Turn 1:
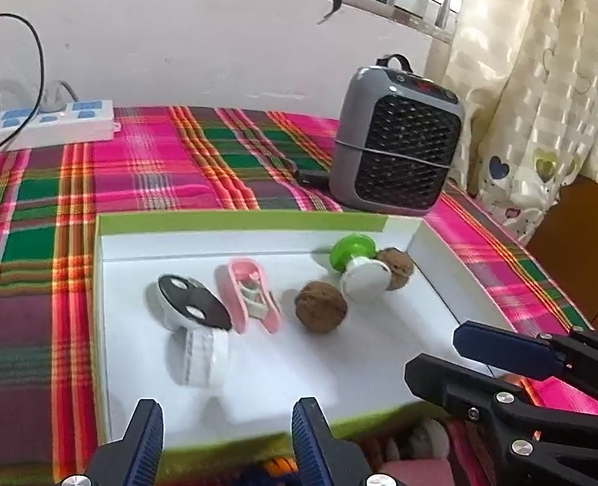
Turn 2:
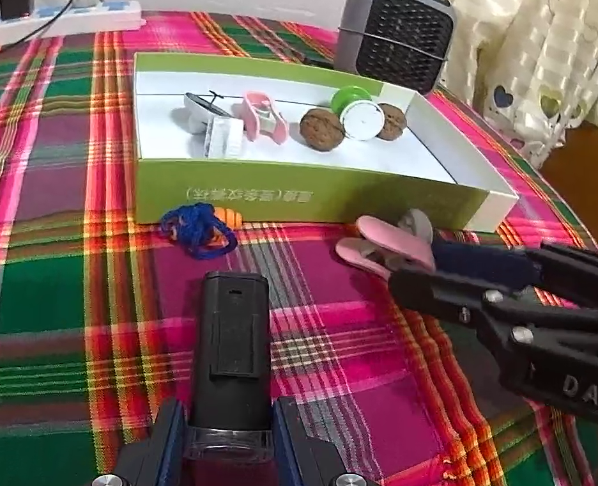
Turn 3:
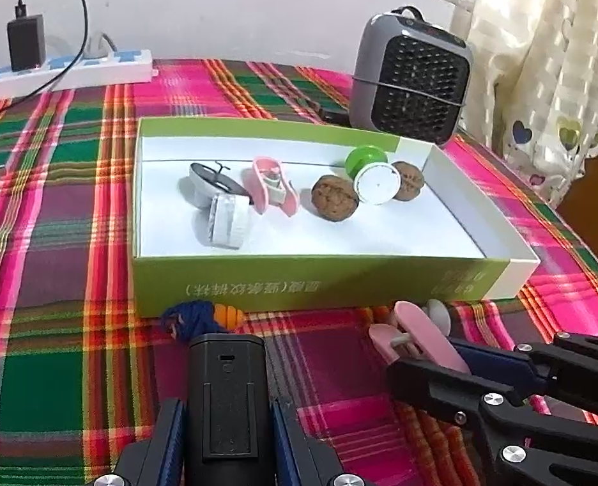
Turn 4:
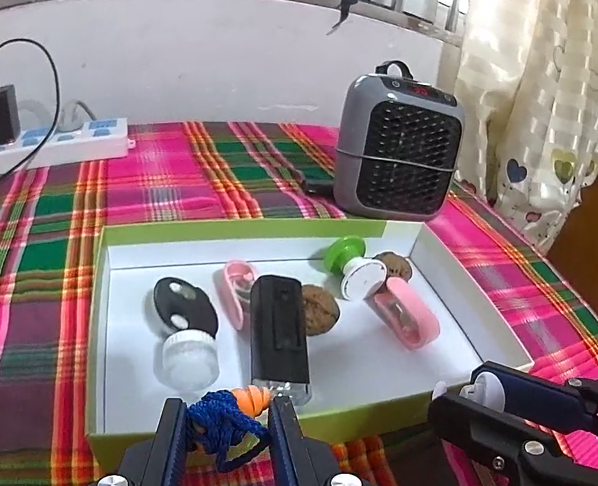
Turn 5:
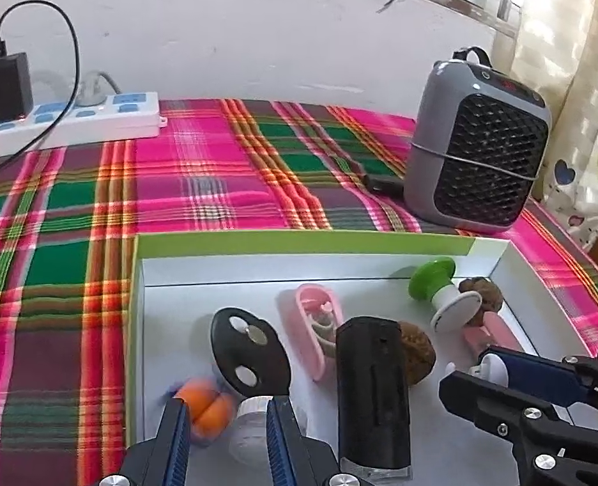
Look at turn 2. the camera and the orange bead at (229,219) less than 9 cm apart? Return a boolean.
false
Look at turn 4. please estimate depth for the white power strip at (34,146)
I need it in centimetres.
34.6 cm
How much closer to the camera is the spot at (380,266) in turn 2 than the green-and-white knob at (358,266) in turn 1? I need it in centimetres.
4.9 cm
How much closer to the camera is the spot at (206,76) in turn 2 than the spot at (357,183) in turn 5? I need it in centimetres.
7.3 cm
